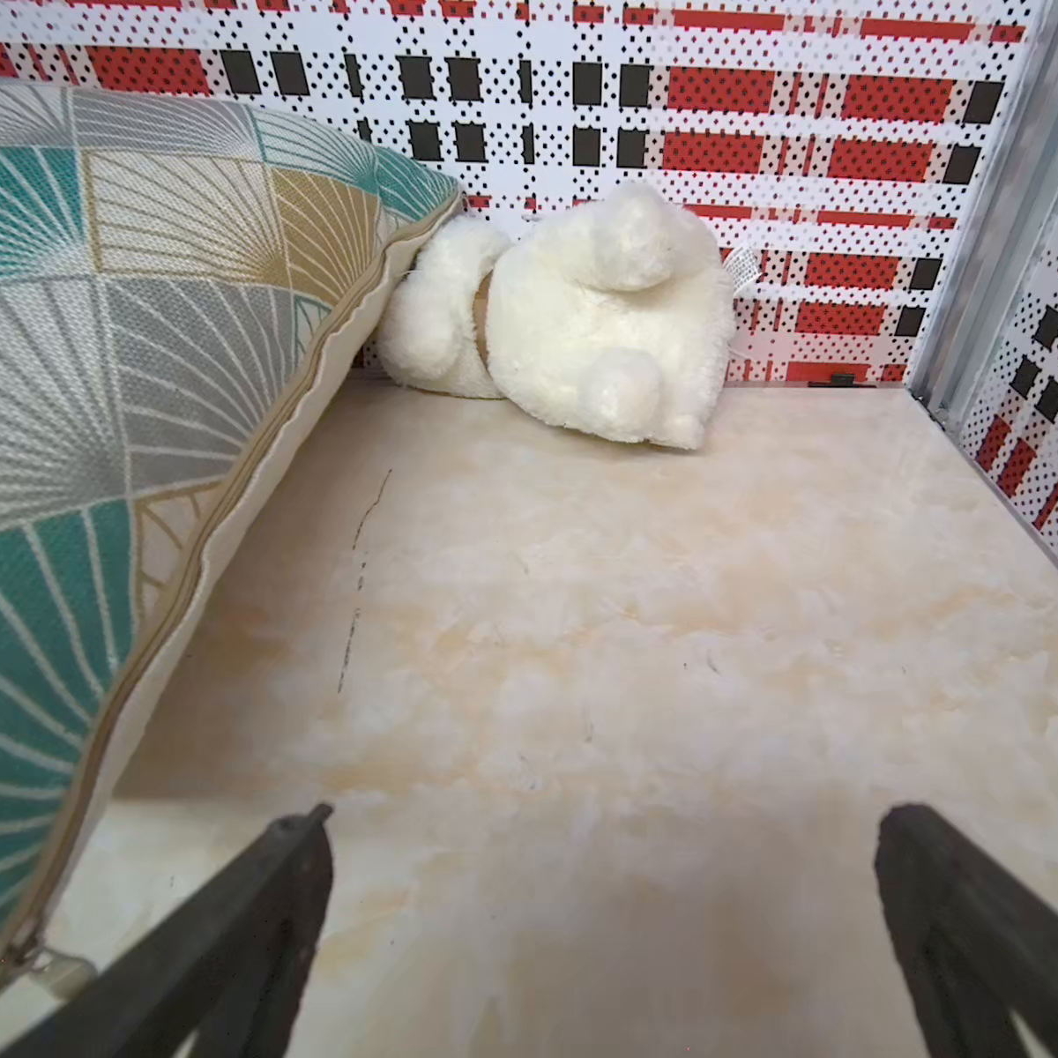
The patterned pillow located at (x=65, y=288) sits toward which compass direction, west or east, if this photo was taken with the camera level and looking south? Return JSON.

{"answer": "east"}

To make the centring error on the patterned pillow located at (x=65, y=288) worse, should the camera be rotated right or left? Return JSON.

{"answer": "right"}

